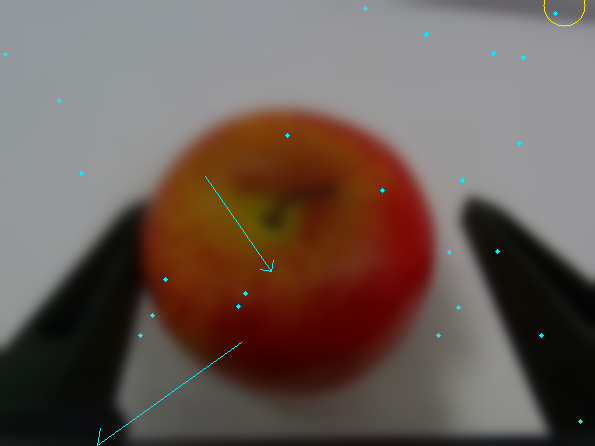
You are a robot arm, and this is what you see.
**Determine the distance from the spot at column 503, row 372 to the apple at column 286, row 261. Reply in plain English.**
Measured in 3D, the distance from the spot at column 503, row 372 to the apple at column 286, row 261 is 10.3 cm.

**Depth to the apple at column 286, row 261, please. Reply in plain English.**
The apple at column 286, row 261 has a depth from the camera of 8.5 cm.

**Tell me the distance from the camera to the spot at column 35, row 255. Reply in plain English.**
The camera sees the spot at column 35, row 255 at a depth of 17.2 cm.

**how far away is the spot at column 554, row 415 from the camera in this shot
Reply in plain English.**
Measured from the camera, the spot at column 554, row 415 is 8.2 cm away.

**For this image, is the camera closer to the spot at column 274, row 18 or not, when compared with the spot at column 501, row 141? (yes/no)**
no

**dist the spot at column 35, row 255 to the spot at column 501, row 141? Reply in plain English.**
The estimated distance from the spot at column 501, row 141 to the spot at column 35, row 255 is 21.6 cm.

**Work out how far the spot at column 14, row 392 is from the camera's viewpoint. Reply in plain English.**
Measured from the camera, the spot at column 14, row 392 is 6.2 cm away.

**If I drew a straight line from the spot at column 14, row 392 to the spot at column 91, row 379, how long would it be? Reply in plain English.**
The distance from the spot at column 14, row 392 to the spot at column 91, row 379 is 1.4 cm.

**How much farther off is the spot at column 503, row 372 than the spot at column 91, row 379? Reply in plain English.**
Seen from the camera, the spot at column 503, row 372 lies further off than the spot at column 91, row 379 by about 6.8 cm.

